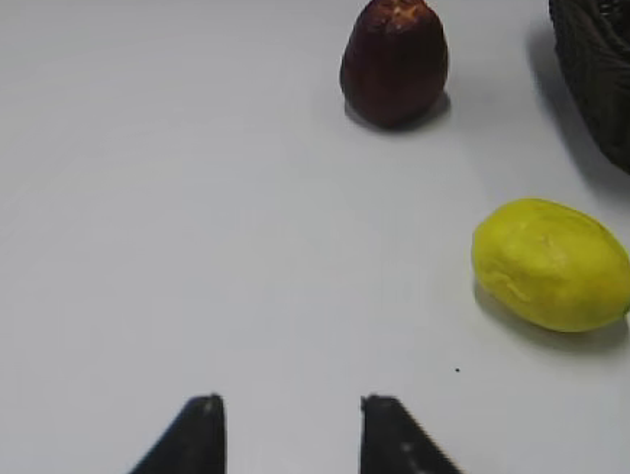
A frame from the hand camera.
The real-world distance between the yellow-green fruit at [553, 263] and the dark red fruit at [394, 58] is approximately 16.9 centimetres.
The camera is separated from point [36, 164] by 47.0 centimetres.
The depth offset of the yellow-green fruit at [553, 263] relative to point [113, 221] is -9.4 centimetres.
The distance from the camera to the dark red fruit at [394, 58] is 44.0 centimetres.
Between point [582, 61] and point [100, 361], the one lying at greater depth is point [582, 61].
